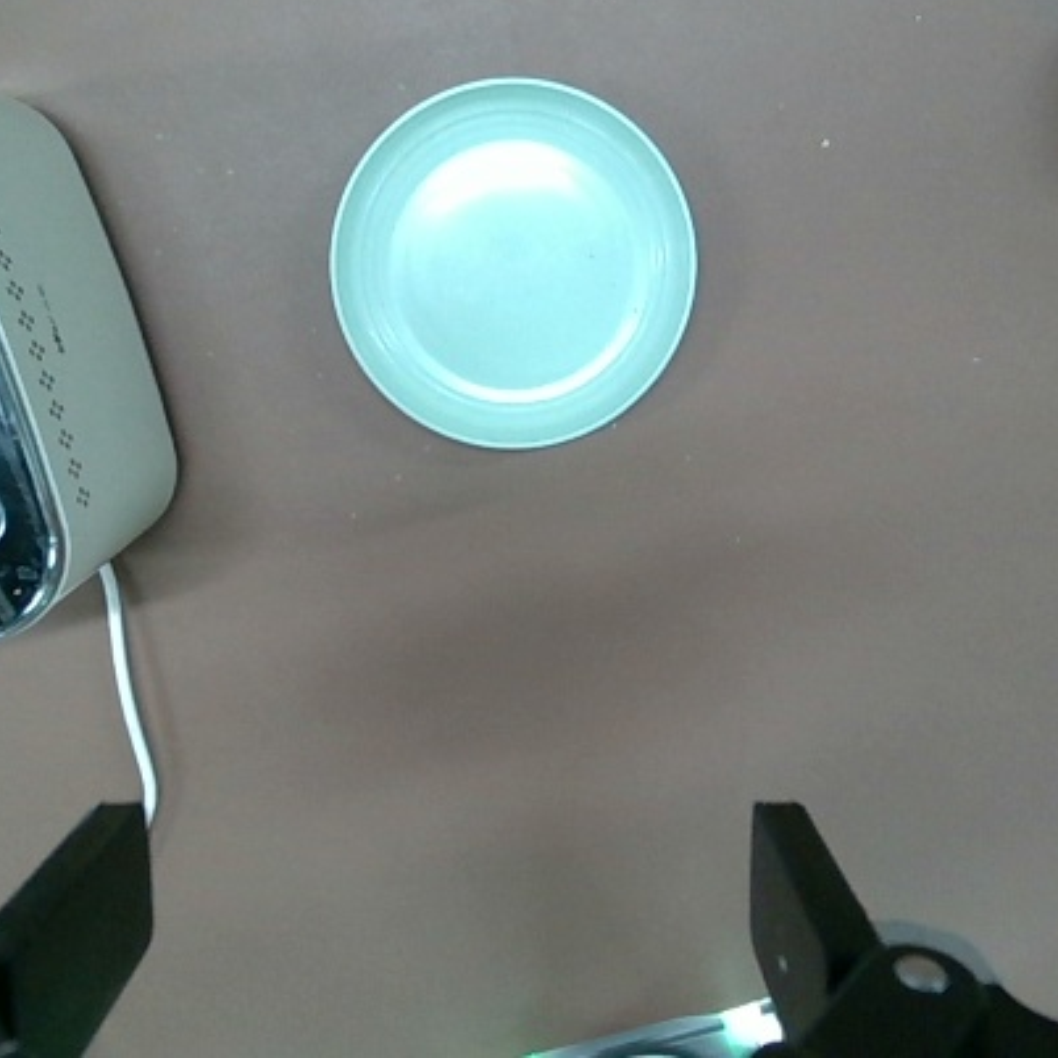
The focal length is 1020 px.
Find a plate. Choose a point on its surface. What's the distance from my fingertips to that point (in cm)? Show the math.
Where the fingertips would meet: at (454, 823), depth ≈ 16.4 cm
Plate: at (514, 253), depth ≈ 56.8 cm
Ahead = object depth - fingertip depth = 56.8 - 16.4 = 40.4 cm
Right of the fingertips ≈ 0.8 cm
Down from the fingertips ≈ -16.4 cm
Straight-line distance = sqrt(ahead^2 + right^2 + down^2) = sqrt(40.4^2 + 0.8^2 + (-16.4)^2) = 43.6 cm
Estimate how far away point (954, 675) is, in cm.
63.2
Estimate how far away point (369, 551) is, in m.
0.606
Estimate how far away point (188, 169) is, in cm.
56.2
